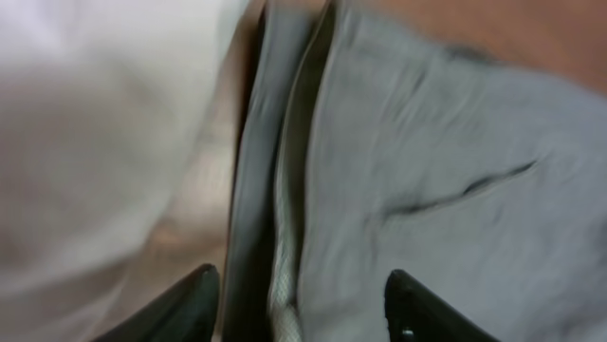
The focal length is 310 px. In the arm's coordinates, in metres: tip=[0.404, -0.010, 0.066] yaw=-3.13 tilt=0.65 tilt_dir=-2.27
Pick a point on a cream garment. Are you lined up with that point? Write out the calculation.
Cream garment: pixel (110, 61)
Where the gripper would land if it went straight down: (238, 238)
Error right in the image ≈ -0.056 m
Error up in the image ≈ 0.073 m
Image right, in the arm's axes = (cos(yaw), sin(yaw)) = (cos(-3.13), sin(-3.13)) = (-1.000, -0.012)
Image up, in the arm's axes = (-sin(yaw), cos(yaw)) = (0.012, -1.000)
Move = error right * image right + error up * image up = -0.056 * (-1.000, -0.012) + 0.073 * (0.012, -1.000) = (0.057, -0.072) m
New position = tip + move = (0.404, -0.010) + (0.057, -0.072) = (0.461, -0.082) m
Distance to move = sqrt(0.057^2 + (-0.072)^2) = 0.092 m
Lined up (within 0.02 m)? 0.092 >= 0.02, so no
